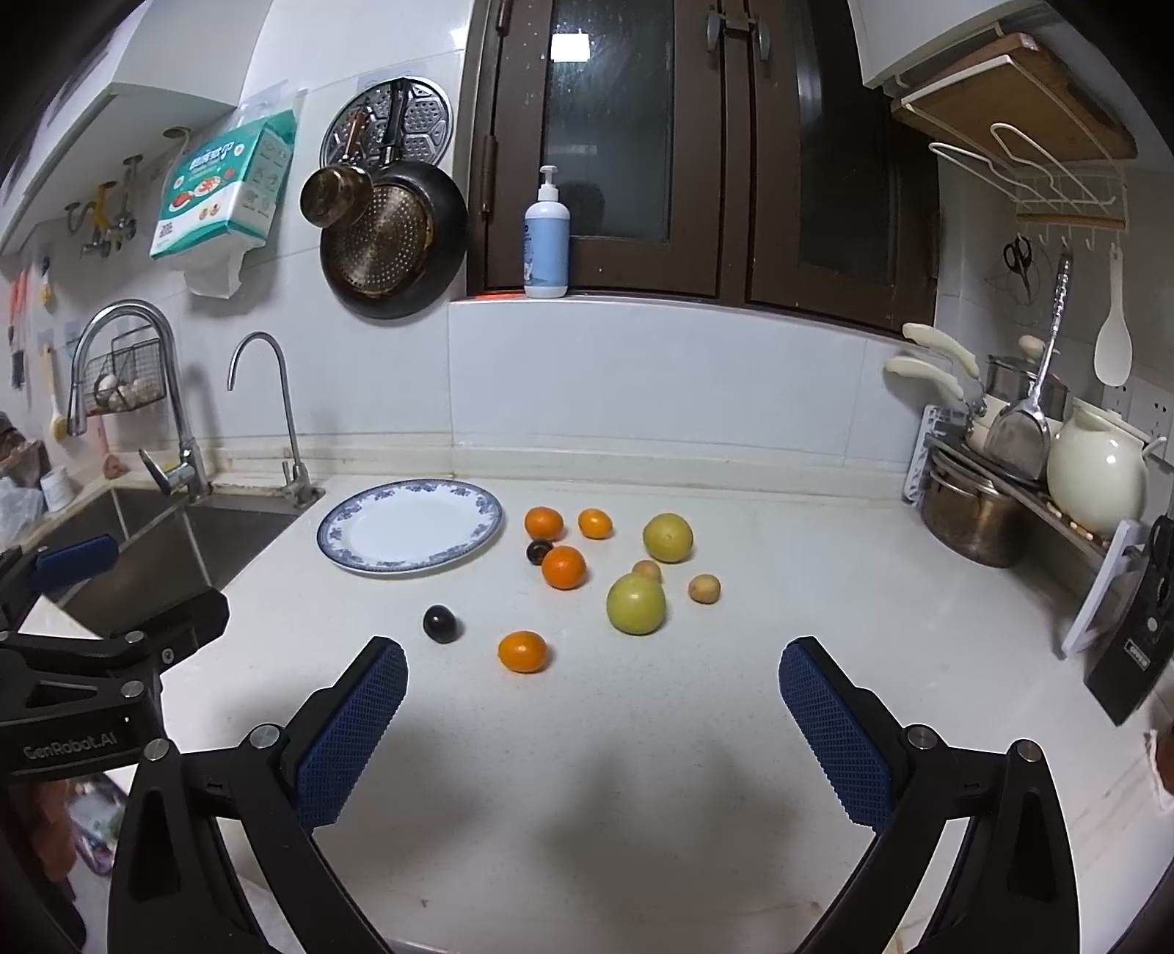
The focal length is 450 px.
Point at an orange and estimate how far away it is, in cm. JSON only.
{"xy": [564, 568], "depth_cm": 38.3}
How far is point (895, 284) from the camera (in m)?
0.53
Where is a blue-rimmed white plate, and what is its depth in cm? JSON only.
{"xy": [397, 528], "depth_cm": 47.6}
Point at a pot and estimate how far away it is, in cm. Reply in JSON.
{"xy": [980, 521], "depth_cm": 42.2}
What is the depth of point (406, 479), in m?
0.61
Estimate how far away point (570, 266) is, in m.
0.56
